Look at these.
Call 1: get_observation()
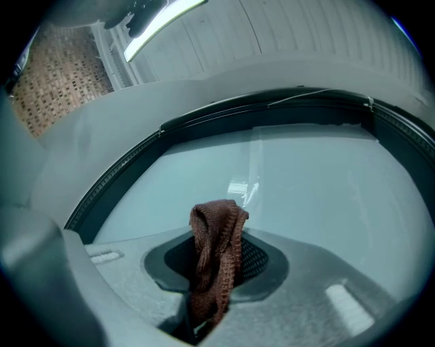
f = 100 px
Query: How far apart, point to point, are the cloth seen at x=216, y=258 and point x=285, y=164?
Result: 18.0 centimeters.
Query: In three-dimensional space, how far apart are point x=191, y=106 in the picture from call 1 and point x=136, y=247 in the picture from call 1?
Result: 96.5 centimeters.
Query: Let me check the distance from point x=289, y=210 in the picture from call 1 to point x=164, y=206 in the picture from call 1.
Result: 21.1 centimeters.
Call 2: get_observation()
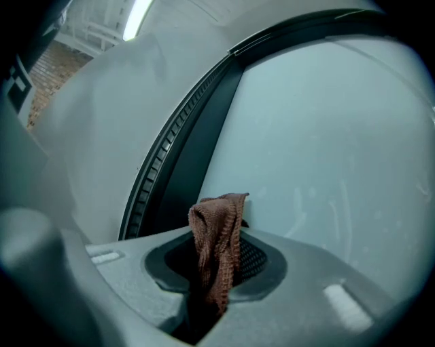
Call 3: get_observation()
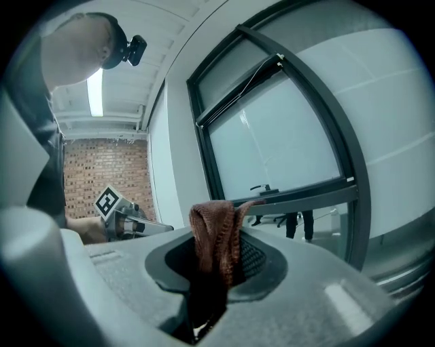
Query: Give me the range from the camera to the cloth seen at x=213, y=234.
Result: 7.5 centimeters.
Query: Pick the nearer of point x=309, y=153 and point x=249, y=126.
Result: Point x=309, y=153.
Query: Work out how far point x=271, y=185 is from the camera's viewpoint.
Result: 59.8 centimeters.
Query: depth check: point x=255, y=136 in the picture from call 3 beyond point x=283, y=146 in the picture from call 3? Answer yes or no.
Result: Yes.
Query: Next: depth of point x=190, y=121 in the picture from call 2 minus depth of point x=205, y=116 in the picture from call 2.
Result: -2.5 centimeters.
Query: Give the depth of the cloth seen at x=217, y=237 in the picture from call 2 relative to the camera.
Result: 7.8 centimeters.
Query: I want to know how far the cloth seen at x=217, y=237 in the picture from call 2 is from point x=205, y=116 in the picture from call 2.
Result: 19.4 centimeters.
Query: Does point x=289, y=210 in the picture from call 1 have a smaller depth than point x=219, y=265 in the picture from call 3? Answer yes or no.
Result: No.
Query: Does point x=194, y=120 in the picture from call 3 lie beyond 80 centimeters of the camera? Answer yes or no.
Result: Yes.
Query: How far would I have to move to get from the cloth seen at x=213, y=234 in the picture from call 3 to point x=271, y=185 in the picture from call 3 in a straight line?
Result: 62.2 centimeters.
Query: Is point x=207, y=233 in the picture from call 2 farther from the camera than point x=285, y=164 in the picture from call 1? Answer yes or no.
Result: No.
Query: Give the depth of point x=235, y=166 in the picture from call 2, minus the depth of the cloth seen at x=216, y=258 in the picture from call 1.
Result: 7.1 centimeters.
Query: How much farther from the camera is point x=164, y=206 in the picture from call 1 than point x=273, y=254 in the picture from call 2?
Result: 13.6 centimeters.
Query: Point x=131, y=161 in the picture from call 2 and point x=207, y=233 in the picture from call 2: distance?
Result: 19.6 centimeters.
